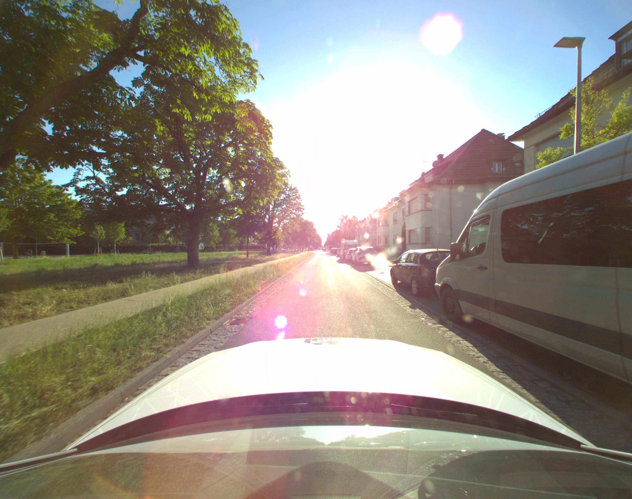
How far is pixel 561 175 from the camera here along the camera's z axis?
2698 millimetres

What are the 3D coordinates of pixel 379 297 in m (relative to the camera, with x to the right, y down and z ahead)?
(1.84, 1.52, 7.37)

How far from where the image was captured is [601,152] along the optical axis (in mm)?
2341

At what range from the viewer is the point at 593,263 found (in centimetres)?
224

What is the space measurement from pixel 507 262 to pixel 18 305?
9.62 m

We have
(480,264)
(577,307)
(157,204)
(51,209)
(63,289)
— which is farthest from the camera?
(51,209)

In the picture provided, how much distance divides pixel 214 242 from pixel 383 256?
48056 mm

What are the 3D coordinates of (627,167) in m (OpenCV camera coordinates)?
(2.70, -0.70, 2.08)

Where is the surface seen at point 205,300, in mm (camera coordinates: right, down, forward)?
(-3187, 1422, 6548)

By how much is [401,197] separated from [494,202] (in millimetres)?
23845

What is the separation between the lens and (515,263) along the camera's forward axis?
321cm

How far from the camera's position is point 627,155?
2.13 m

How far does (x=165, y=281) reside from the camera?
963 cm

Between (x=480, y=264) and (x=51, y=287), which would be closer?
(x=480, y=264)

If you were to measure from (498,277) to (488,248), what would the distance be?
48cm

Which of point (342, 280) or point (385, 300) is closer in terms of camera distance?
point (385, 300)

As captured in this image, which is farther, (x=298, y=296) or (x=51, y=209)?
(x=51, y=209)

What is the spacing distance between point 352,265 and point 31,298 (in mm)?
17508

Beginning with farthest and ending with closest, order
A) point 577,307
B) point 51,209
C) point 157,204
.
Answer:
point 51,209
point 157,204
point 577,307

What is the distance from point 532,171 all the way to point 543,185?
378 mm

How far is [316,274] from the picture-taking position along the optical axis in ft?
45.5

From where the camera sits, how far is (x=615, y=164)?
2.22 metres

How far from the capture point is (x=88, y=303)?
612 cm
